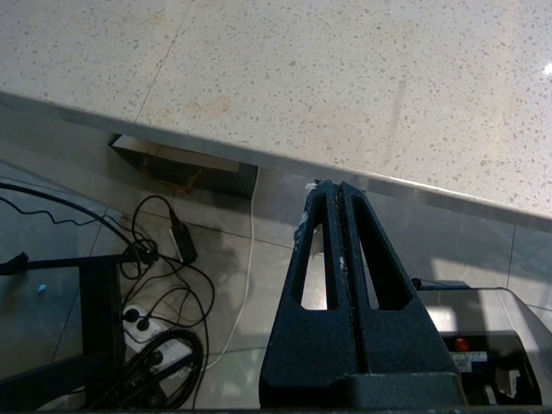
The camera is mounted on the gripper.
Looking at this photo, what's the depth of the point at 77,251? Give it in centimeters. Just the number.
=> 117.0
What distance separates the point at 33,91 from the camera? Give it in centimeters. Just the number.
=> 28.6
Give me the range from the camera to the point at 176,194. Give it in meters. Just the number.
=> 1.136
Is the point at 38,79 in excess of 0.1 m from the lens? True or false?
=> true
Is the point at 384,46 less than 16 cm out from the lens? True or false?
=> false
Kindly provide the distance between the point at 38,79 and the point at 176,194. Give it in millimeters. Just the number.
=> 859
